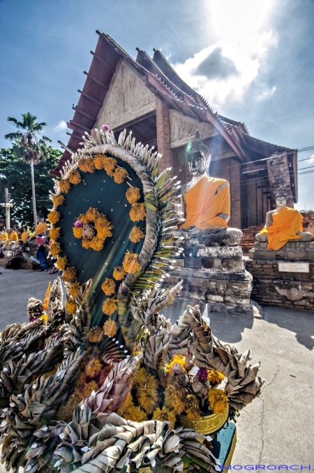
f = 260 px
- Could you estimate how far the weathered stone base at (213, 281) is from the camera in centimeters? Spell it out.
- four hundred fourteen centimetres
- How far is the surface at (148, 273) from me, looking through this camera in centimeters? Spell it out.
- two hundred five centimetres
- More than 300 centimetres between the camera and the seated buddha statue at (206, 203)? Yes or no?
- yes
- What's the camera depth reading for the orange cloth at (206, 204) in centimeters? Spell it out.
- four hundred sixty-six centimetres
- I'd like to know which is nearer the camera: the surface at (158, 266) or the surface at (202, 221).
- the surface at (158, 266)
